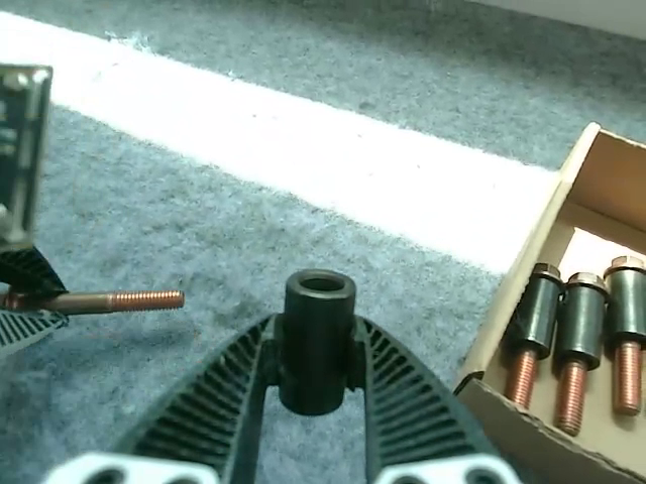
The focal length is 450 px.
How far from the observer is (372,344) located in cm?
11.9

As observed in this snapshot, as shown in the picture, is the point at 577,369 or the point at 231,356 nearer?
the point at 231,356

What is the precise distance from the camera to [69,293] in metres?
0.190

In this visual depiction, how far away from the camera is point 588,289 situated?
207 mm

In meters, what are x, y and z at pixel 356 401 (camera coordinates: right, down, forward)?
(0.009, 0.067, 0.193)

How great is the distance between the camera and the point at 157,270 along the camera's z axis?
0.228 meters

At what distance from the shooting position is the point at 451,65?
0.341 metres

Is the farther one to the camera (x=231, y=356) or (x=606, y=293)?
(x=606, y=293)

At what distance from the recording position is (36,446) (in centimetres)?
17.9

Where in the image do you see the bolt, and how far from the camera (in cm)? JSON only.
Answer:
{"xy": [112, 298], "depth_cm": 18.6}

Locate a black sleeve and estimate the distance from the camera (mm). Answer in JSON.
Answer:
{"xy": [318, 338], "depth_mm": 121}

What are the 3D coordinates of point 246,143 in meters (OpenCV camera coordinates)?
(-0.055, -0.062, 0.284)

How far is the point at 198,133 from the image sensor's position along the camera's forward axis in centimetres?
28.8

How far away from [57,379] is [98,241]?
0.072 meters

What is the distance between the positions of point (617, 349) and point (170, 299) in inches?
7.67

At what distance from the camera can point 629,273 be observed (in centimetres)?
21.3

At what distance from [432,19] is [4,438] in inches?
15.45

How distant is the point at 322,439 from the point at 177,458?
116 mm

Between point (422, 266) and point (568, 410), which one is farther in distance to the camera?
point (422, 266)
